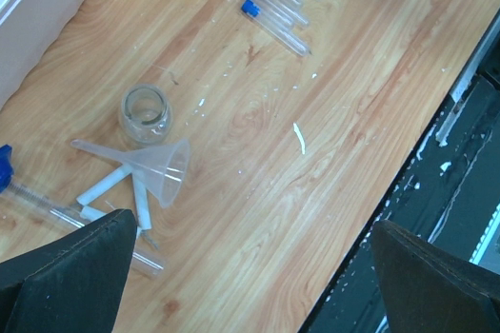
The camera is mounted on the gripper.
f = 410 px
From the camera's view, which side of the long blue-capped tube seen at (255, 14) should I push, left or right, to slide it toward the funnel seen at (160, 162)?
right
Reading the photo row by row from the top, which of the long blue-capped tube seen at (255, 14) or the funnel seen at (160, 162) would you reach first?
the long blue-capped tube
